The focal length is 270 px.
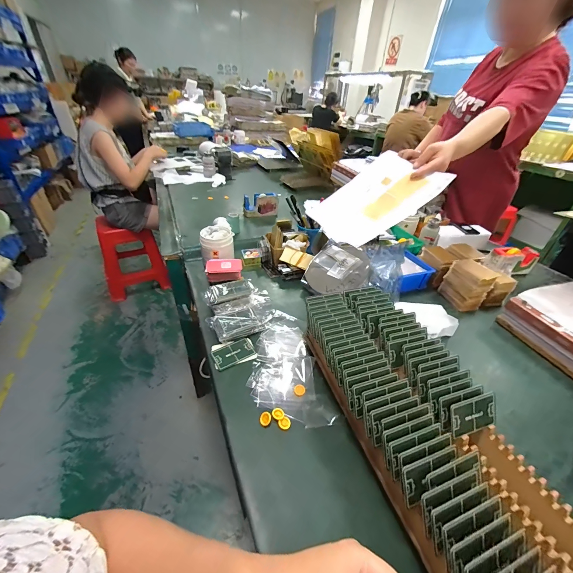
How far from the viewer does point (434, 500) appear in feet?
0.954

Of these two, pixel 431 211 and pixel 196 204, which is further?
pixel 196 204

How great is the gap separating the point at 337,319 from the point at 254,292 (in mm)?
254

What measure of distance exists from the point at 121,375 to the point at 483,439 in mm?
1497

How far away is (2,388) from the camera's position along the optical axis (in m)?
1.284

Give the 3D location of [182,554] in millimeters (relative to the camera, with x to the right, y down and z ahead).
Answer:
(-98, 252, 254)

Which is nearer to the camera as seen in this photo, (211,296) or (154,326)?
(211,296)

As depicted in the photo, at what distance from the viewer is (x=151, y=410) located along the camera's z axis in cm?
124.2

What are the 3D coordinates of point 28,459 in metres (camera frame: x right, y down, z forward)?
(-0.981, 0.660, 1.025)

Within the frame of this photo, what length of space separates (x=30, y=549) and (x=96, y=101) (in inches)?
77.67

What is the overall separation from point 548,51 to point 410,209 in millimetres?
746

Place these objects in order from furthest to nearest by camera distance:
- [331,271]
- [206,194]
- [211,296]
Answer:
[206,194] → [331,271] → [211,296]

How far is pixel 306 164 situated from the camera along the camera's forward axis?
1.528m

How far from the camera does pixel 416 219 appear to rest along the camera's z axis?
1.008 metres

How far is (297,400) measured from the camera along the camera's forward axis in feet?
1.597

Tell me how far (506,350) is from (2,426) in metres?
1.851

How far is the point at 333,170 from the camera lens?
124.3cm

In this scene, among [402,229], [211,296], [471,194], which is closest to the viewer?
[211,296]

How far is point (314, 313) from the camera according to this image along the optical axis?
0.524 metres

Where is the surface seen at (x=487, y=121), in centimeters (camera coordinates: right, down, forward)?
(53.2, -43.8, 71.4)

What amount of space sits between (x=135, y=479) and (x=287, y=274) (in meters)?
0.986

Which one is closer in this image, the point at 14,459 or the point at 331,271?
the point at 331,271

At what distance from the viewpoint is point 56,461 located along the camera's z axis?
103.5 cm
